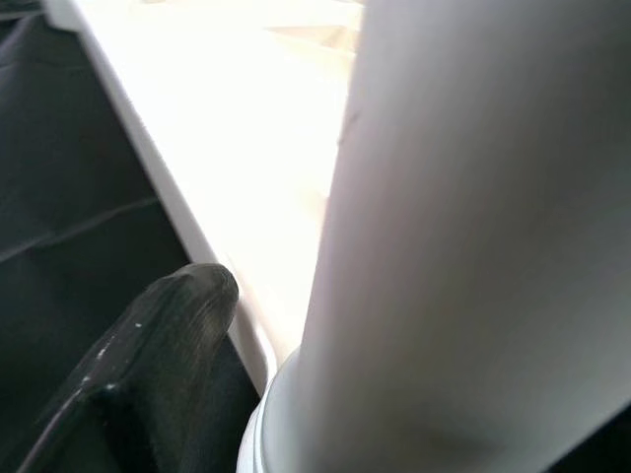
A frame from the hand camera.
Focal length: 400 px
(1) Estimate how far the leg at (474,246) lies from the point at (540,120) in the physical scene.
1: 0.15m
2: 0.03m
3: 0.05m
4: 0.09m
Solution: 2: 0.03m
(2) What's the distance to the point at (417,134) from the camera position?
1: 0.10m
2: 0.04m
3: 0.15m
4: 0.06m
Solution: 1: 0.10m
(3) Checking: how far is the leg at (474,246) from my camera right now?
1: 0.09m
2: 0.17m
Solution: 1: 0.09m
